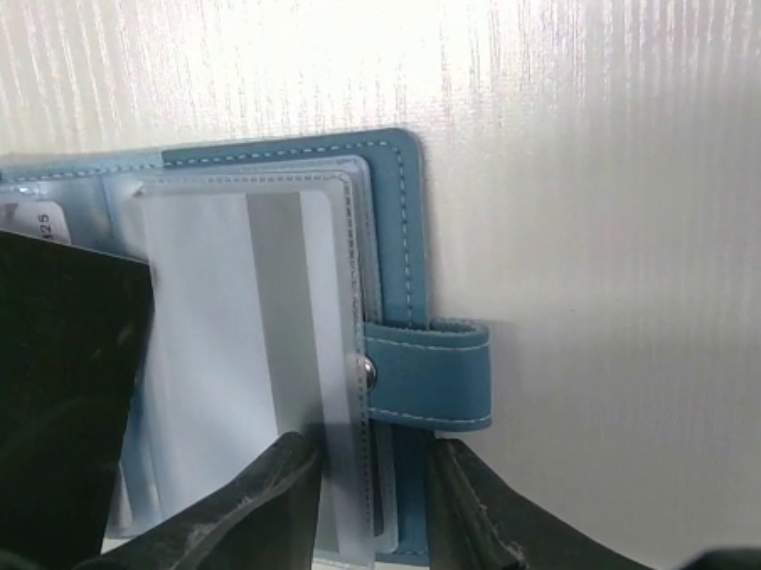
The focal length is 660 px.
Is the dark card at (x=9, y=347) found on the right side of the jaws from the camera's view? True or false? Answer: False.
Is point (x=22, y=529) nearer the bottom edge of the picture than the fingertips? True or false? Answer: True.
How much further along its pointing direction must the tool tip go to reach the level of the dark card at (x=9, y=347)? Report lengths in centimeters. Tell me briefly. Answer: Roughly 1.5 centimetres.
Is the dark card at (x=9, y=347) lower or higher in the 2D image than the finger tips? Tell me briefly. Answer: The dark card at (x=9, y=347) is higher in the 2D image.
